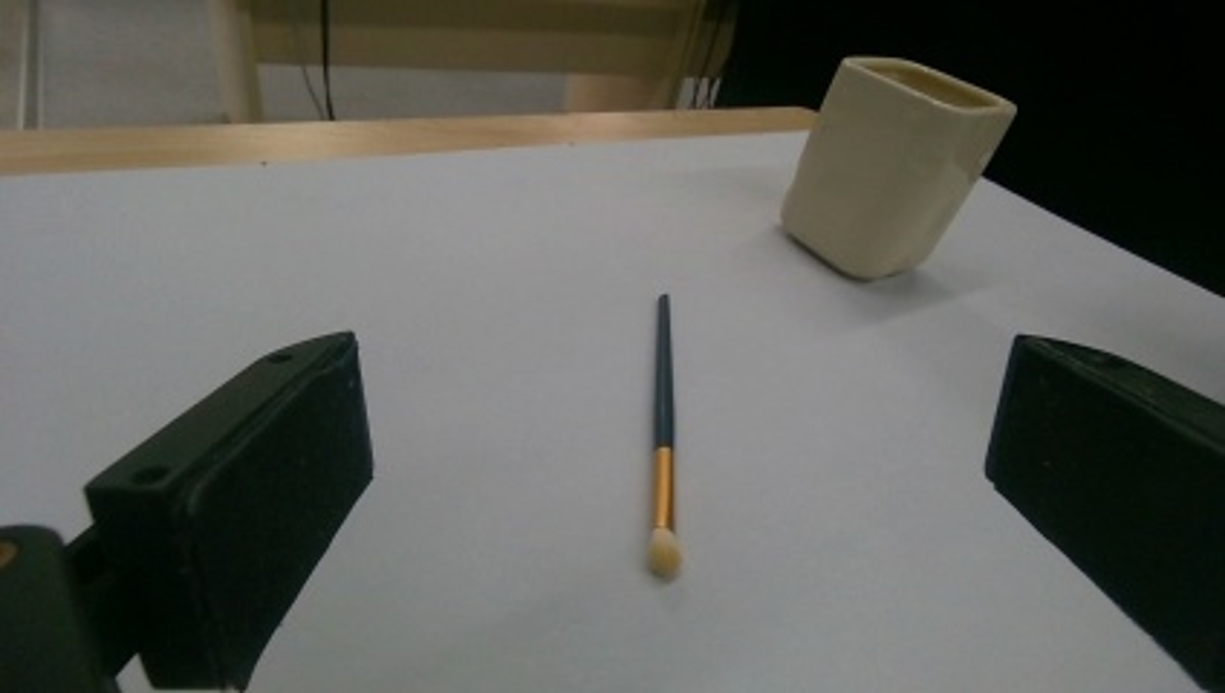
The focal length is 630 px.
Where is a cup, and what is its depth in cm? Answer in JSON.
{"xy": [908, 131], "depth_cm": 32.3}
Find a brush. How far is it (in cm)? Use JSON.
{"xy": [665, 547], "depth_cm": 19.8}
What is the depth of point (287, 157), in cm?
38.7
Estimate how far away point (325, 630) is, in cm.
16.4
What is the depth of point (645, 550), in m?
0.20
